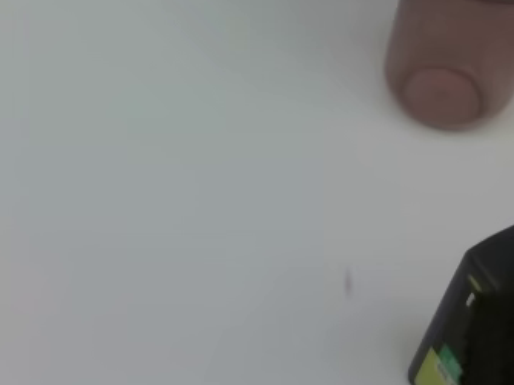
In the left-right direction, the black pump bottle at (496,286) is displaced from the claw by 110 mm to the right.
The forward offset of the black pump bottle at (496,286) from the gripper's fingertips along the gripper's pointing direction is 144 mm.
